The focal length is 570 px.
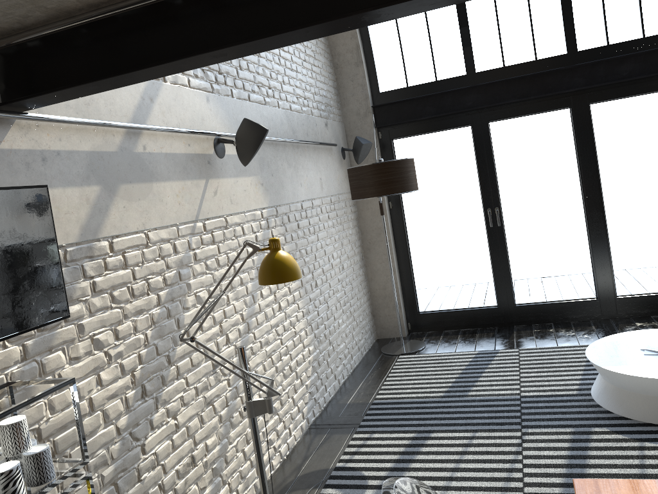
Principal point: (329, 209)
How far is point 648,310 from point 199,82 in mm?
4986

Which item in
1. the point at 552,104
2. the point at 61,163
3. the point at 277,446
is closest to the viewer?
the point at 61,163

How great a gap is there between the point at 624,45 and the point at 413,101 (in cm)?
215

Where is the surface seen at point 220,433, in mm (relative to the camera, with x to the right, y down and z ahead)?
(-609, 1257, 3196)

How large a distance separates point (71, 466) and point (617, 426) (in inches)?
128

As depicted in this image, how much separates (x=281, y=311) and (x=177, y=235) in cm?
138

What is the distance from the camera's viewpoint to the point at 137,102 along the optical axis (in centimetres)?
288

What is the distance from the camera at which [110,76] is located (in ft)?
6.15

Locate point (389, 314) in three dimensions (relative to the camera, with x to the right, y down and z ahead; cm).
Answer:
(69, 120, 650)

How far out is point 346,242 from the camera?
595cm

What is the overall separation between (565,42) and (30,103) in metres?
5.30

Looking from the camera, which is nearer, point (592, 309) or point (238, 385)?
point (238, 385)

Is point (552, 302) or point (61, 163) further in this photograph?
point (552, 302)

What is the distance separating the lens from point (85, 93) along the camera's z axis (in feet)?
6.69

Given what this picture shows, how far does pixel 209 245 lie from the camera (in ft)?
11.1

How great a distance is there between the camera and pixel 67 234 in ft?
7.61

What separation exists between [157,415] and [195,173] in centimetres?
134

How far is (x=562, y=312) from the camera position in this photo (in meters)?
6.05

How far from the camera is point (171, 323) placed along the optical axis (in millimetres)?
2904

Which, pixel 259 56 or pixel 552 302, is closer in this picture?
pixel 259 56

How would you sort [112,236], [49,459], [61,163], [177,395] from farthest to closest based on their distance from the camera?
1. [177,395]
2. [112,236]
3. [61,163]
4. [49,459]

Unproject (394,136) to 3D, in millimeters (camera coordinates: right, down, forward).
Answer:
(747, -838, 6446)

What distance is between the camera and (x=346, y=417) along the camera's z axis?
445cm
